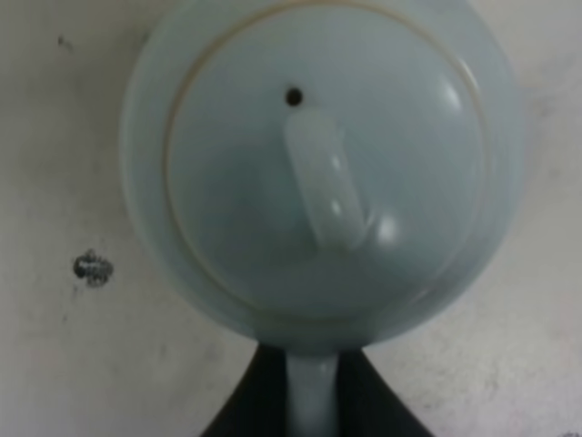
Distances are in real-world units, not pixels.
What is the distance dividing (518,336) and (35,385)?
0.151m

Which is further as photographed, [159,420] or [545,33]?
[159,420]

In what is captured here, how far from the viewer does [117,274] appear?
169 millimetres

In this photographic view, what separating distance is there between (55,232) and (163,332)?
4.4cm

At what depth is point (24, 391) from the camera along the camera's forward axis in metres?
0.178

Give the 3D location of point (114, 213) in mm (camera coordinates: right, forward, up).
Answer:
(-53, 165, 1)

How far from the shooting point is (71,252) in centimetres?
16.8

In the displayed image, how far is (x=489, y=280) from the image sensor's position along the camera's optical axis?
164 mm

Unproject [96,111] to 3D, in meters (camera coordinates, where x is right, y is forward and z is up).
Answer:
(-0.056, 0.159, 0.030)

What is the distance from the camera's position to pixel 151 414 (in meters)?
0.177

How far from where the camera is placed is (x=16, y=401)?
17.9cm

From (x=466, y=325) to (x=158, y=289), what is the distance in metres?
0.093

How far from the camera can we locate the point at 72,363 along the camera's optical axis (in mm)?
176

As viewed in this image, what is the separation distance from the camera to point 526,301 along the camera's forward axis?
0.539 ft

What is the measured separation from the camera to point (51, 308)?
172 mm

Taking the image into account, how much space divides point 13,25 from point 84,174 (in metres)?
0.045

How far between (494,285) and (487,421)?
0.043 m

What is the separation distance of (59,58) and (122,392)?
102 millimetres

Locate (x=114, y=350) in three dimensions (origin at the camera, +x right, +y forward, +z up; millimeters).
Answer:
(-55, 174, -42)
